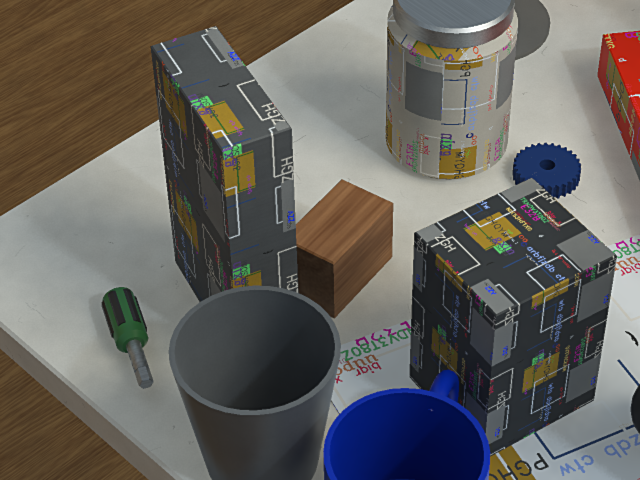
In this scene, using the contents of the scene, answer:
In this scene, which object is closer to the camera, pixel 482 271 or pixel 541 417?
pixel 482 271

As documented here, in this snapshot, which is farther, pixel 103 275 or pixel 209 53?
pixel 103 275

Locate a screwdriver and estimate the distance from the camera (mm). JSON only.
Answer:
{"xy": [128, 330], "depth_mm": 918}

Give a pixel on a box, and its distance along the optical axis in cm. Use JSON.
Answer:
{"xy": [511, 310], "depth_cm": 79.3}

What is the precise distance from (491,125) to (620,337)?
0.532 ft

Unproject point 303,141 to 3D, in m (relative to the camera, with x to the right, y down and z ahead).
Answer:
(-0.011, -0.065, 1.062)

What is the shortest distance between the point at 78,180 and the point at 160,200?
5.8 centimetres

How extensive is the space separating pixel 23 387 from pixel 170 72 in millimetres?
1310

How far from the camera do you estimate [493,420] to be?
85.0 cm

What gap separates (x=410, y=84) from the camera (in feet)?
3.226

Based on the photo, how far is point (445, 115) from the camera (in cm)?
98.8

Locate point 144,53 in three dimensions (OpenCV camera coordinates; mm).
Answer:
(-283, -301, 2587)

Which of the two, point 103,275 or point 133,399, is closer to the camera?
point 133,399

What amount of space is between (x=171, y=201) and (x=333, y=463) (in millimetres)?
213

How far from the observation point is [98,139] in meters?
2.439

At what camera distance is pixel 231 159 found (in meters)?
0.811

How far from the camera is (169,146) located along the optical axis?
0.901m

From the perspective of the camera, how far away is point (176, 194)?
92.3 centimetres

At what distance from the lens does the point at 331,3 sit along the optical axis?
2674 millimetres
